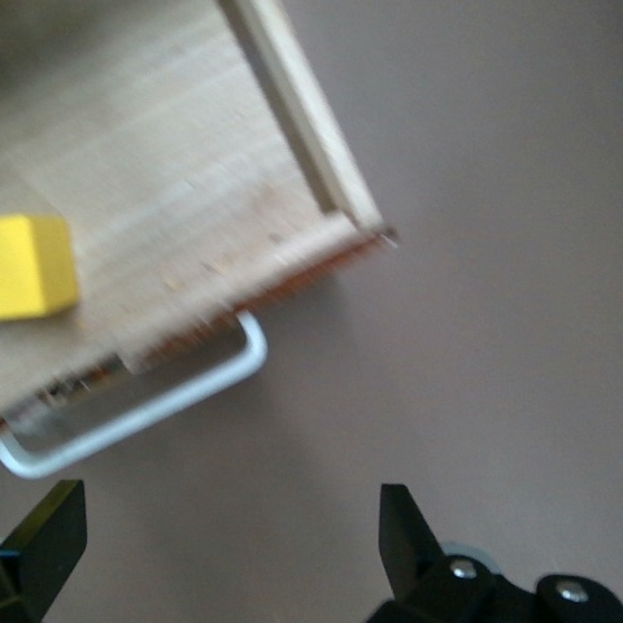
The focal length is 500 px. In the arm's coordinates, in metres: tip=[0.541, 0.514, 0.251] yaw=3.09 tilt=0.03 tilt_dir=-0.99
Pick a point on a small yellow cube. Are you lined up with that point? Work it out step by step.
Small yellow cube: pixel (5, 266)
Where the gripper would land: (260, 355)
Gap right in the image: about -0.123 m
Gap up in the image: about 0.076 m
Image right, in the arm's axes = (cos(yaw), sin(yaw)) = (cos(3.09), sin(3.09)) = (-0.999, 0.052)
Image up, in the arm's axes = (-sin(yaw), cos(yaw)) = (-0.052, -0.999)
Move = gap right * image right + gap up * image up = -0.123 * (-0.999, 0.052) + 0.076 * (-0.052, -0.999) = (0.119, -0.082) m
Target = tip + move = (0.541, 0.514) + (0.119, -0.082) = (0.660, 0.432) m
Distance to move = sqrt(0.119^2 + (-0.082)^2) = 0.145 m
Lined up (within 0.02 m)? 0.145 >= 0.02, so no
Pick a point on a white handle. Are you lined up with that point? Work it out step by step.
White handle: pixel (26, 464)
Where the gripper would land: (260, 355)
Gap right in the image: about -0.131 m
Gap up in the image: about -0.038 m
Image right, in the arm's axes = (cos(yaw), sin(yaw)) = (cos(3.09), sin(3.09)) = (-0.999, 0.052)
Image up, in the arm's axes = (-sin(yaw), cos(yaw)) = (-0.052, -0.999)
Move = gap right * image right + gap up * image up = -0.131 * (-0.999, 0.052) + (-0.038) * (-0.052, -0.999) = (0.133, 0.031) m
Target = tip + move = (0.541, 0.514) + (0.133, 0.031) = (0.674, 0.545) m
Distance to move = sqrt(0.133^2 + 0.031^2) = 0.137 m
Lined up (within 0.02 m)? 0.137 >= 0.02, so no
